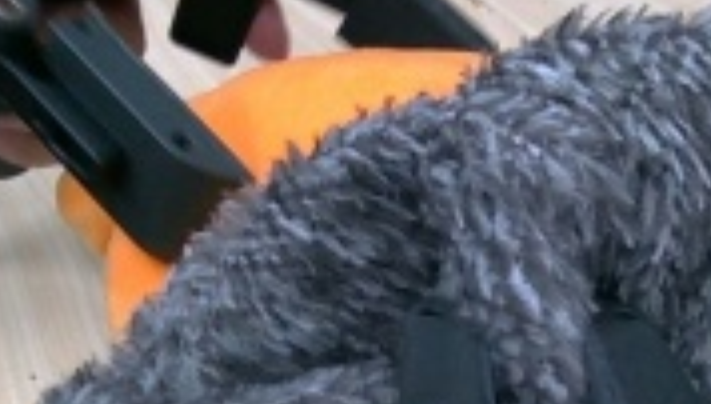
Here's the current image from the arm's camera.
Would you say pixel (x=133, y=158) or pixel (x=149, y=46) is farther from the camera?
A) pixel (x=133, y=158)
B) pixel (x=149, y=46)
B
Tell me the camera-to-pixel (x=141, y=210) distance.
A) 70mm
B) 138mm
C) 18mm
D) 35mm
B
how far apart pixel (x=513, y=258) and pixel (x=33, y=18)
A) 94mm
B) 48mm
A
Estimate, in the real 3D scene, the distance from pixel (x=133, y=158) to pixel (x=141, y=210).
8mm
